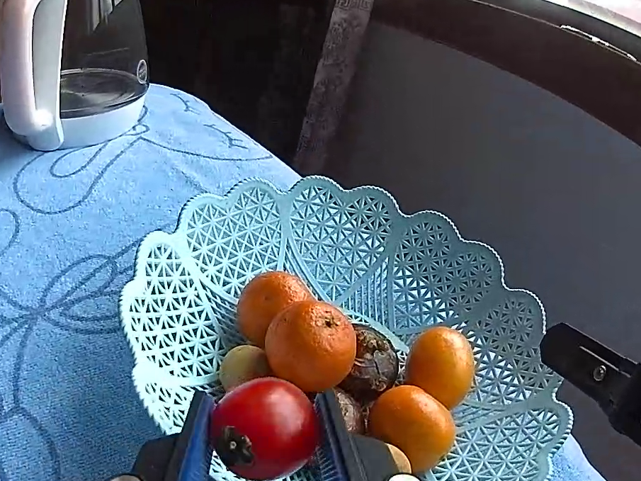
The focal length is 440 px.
- Cutting a strip off one side of this photo to lose the red tomato @ (x=262, y=426) but keep the white handle, which side should I cut, right or left?
= right
- When the red tomato @ (x=262, y=426) is spotted before the white handle during a straight side-to-side glance across the photo, toward which side, left or right, is the glance moving?
= left
- Which of the red tomato @ (x=262, y=426) or the white handle leaves more empty space between itself and the bottom of the image?
= the white handle
- Is it true that the red tomato @ (x=262, y=426) is closer to the camera than the white handle?
= yes
- Suppose the white handle were placed in the red tomato @ (x=262, y=426)'s spot. Would it appear smaller in the camera image than it does now?
= no
